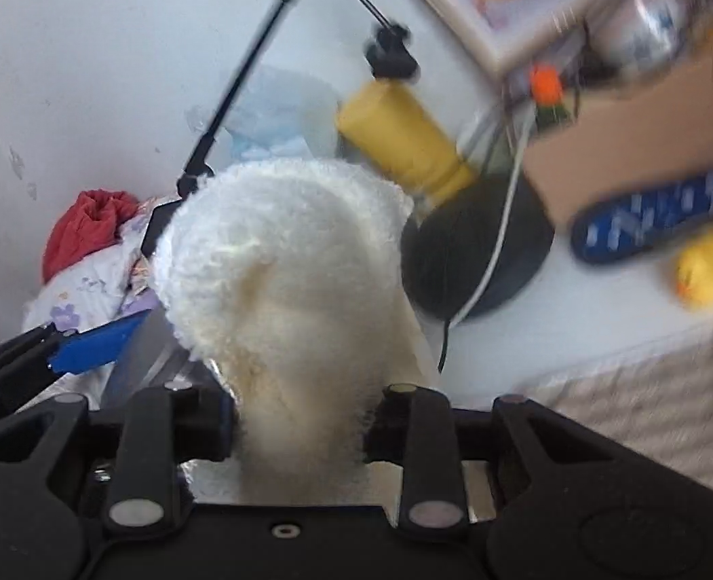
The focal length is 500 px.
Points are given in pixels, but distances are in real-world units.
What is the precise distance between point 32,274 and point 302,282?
1.256 metres

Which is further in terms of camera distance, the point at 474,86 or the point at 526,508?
the point at 474,86

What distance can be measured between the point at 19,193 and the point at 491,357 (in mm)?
946

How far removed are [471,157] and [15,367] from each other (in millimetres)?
477

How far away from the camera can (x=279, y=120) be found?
1.366 ft

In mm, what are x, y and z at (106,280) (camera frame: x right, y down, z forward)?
(-328, -9, 609)

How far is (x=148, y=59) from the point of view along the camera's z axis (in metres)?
0.567

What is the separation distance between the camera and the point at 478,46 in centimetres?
42.6

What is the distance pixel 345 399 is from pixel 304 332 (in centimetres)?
1.6

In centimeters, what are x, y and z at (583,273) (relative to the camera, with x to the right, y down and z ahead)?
(18.0, -1.0, 37.2)

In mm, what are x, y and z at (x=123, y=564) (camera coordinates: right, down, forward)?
(-25, 32, 47)

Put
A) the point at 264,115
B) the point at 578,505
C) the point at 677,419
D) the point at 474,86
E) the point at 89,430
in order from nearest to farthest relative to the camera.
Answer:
the point at 578,505, the point at 89,430, the point at 677,419, the point at 264,115, the point at 474,86

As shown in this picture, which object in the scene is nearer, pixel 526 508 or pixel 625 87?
pixel 526 508

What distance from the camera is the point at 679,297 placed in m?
0.291

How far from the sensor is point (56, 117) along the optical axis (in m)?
0.678

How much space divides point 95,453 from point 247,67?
0.353 m

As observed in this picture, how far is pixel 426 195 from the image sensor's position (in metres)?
0.528

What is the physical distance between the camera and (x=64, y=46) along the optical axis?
0.570 meters

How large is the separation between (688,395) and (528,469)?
249 mm

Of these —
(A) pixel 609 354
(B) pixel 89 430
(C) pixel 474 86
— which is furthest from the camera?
(C) pixel 474 86

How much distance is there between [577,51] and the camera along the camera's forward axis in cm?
33.4

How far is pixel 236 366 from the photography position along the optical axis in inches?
3.82

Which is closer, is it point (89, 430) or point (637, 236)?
point (89, 430)
